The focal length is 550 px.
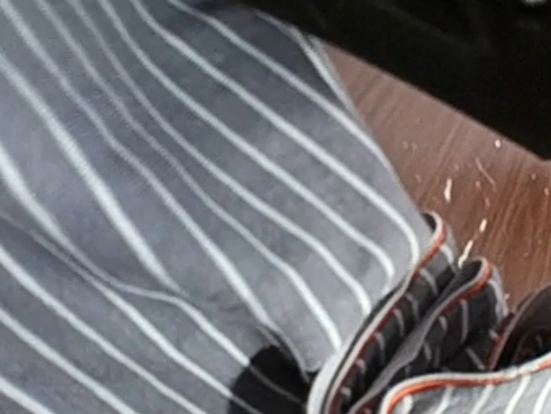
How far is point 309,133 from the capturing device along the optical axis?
89 millimetres

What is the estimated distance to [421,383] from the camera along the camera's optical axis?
8.4cm

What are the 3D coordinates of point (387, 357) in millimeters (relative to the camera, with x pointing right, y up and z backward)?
(21, -29, -101)

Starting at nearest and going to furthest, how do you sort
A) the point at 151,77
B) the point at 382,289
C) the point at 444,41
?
the point at 444,41, the point at 151,77, the point at 382,289

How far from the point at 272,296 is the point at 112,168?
33mm

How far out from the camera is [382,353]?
10.0cm

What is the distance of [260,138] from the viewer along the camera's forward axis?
8.6 centimetres

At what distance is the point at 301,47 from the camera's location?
8.7cm

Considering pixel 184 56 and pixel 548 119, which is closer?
pixel 548 119

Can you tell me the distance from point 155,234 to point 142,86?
2.2 centimetres

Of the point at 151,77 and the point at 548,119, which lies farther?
the point at 151,77

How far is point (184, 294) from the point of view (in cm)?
7.8

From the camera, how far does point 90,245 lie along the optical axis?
0.226 feet

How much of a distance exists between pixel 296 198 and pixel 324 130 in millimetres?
12

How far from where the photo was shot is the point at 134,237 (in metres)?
0.072

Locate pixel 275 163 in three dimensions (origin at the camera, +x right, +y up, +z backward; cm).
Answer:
(0.0, 0.7, -8.7)

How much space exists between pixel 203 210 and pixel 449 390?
2.01 inches

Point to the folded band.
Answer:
(459,325)
